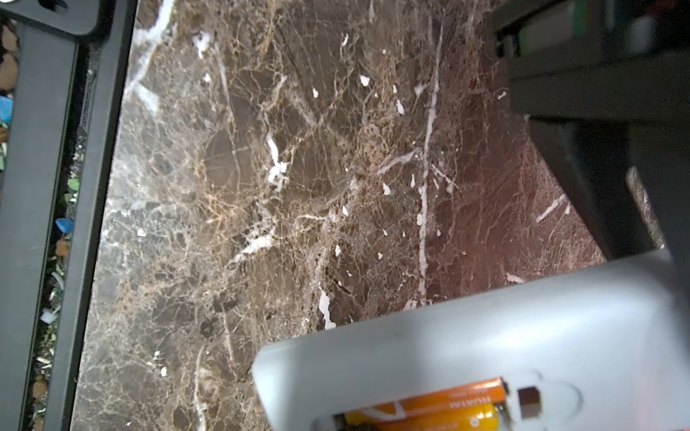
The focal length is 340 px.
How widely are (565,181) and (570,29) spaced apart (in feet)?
0.117

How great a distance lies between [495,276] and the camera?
0.953 ft

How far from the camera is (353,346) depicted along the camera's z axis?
8.4 centimetres

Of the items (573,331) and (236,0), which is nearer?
(573,331)

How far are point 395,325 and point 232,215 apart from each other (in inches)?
5.99

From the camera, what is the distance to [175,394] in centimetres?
20.0

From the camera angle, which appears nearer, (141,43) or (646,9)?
(646,9)

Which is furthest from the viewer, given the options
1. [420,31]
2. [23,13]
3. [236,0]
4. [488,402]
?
[420,31]

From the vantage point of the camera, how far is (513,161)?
29.2 cm

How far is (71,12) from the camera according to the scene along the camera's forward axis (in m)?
0.174

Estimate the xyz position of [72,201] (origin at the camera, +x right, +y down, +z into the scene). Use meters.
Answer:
(-0.145, -0.006, 0.186)

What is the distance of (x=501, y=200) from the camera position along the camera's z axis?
0.288m

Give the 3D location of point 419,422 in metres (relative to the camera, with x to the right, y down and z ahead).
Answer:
(0.020, 0.052, 0.084)

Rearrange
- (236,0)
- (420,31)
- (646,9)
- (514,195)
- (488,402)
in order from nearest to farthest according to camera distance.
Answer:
(646,9)
(488,402)
(236,0)
(420,31)
(514,195)

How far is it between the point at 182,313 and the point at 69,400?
0.072 metres

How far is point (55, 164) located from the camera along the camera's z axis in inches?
7.07

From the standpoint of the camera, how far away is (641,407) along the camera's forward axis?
7.8 cm

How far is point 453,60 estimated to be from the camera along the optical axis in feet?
0.869

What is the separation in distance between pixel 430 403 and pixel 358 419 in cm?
1.9

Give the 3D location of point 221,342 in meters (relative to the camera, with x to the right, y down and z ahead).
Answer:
(-0.078, 0.076, 0.209)

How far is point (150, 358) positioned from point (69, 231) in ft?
0.259

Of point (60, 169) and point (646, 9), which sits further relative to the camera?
point (60, 169)
